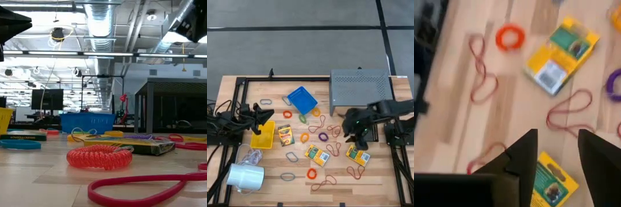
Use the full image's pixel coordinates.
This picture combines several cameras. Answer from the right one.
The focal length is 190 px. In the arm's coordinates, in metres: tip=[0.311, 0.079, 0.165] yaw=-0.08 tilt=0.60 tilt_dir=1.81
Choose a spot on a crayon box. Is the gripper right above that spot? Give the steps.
Crayon box: pixel (552, 185)
Where the gripper would land: (572, 141)
Error right in the picture ~ -0.029 m
Error up in the picture ~ -0.063 m
Picture right, in the arm's axes = (cos(yaw), sin(yaw)) = (cos(-0.08), sin(-0.08)) = (0.997, -0.080)
Picture up, in the arm's axes = (-sin(yaw), cos(yaw)) = (0.080, 0.997)
Move = error right * picture right + error up * picture up = -0.029 * (0.997, -0.080) + (-0.063) * (0.080, 0.997) = (-0.034, -0.060) m
Goal = tip + move = (0.311, 0.079) + (-0.034, -0.060) = (0.277, 0.019) m
Length of the move = sqrt((-0.034)**2 + (-0.060)**2) = 0.069 m
Lined up (within 0.02 m)? 0.069 >= 0.02, so no
